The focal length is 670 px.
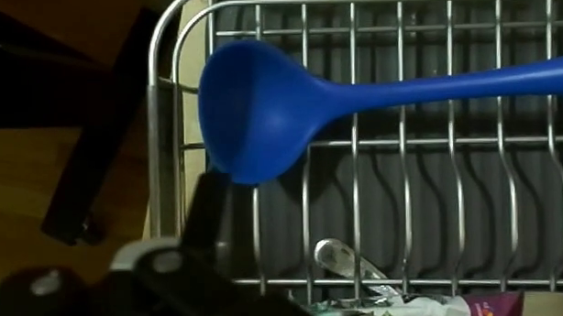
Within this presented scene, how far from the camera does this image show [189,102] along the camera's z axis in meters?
0.450

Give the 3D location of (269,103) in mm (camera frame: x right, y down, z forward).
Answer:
(-8, -34, 423)

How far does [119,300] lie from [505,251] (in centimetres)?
37.7

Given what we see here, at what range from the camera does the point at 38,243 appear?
5.150ft

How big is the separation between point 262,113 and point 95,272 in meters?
1.242

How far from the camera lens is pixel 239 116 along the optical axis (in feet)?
1.376

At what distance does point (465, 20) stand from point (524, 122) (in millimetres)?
77

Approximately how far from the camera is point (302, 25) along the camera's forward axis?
44.1cm

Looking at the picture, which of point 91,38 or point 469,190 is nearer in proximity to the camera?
point 469,190

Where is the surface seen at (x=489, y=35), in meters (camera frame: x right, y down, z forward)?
(0.137, -0.081, 0.439)

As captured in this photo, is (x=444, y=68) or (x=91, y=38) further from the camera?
(x=91, y=38)

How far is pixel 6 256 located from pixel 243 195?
1285mm

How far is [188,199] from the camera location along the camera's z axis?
43.7cm

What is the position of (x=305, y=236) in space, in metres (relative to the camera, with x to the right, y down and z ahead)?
(0.016, 0.053, 0.457)

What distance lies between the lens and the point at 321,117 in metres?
0.414

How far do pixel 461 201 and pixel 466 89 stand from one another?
10.1 cm

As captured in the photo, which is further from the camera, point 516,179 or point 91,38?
point 91,38

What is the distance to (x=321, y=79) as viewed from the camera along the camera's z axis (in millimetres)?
417

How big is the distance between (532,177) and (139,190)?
3.950ft

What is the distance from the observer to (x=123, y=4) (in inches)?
60.29

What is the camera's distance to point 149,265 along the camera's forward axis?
0.115m
